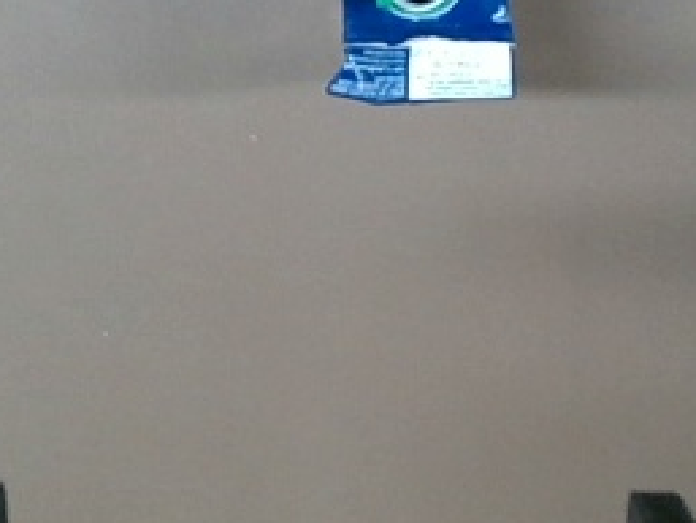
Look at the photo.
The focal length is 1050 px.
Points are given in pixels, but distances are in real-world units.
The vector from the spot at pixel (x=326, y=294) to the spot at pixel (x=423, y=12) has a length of 10.7 inches.
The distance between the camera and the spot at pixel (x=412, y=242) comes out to 24.4 inches.
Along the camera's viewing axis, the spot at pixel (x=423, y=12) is 15.4 inches out.
